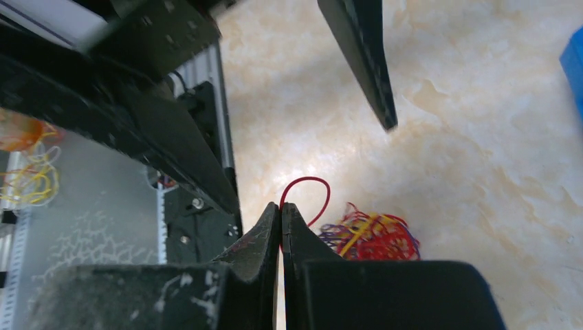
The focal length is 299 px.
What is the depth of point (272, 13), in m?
0.444
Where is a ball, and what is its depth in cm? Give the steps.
Pixel: (372, 237)
Edges: (326, 224), (419, 251)
Apparent size = sqrt((419 - 326)**2 + (251 - 224)**2) = 97 px
Actual size ~ 9.2 cm
Depth = focal length * actual size / apparent size = 299 * 9.2 / 97 = 28.4 cm
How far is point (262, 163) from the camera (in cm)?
37.5
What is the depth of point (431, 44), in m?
0.319
